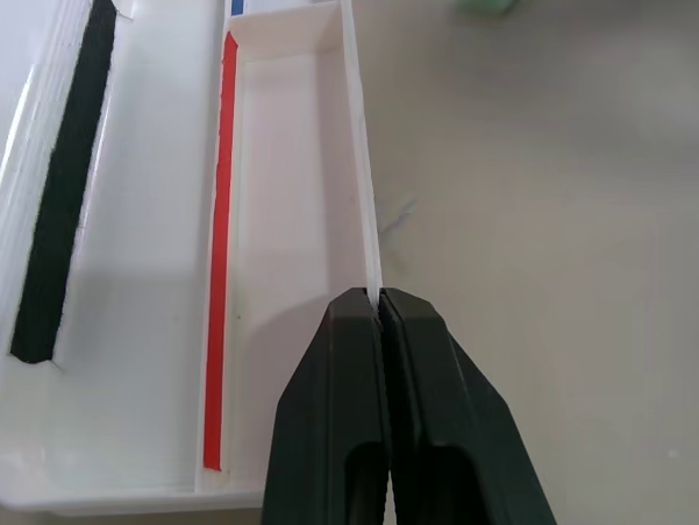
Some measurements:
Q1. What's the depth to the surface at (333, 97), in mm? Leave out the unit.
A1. 151

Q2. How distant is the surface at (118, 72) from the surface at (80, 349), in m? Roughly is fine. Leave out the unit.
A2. 0.10

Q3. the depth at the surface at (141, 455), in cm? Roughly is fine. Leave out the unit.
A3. 10

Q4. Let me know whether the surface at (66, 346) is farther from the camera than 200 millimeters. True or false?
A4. False.

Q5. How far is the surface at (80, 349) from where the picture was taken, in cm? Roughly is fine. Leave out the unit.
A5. 11

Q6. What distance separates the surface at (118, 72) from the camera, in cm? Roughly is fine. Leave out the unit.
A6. 15

